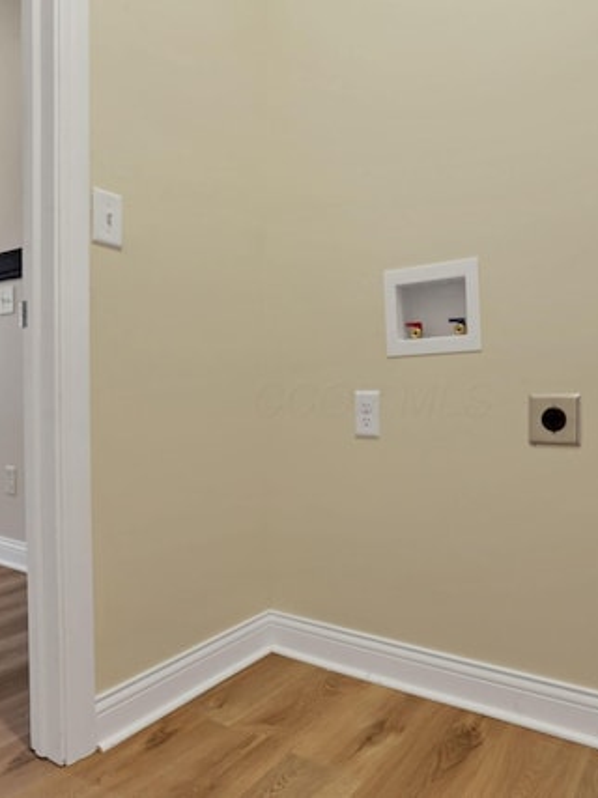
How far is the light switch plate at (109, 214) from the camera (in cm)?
119.7
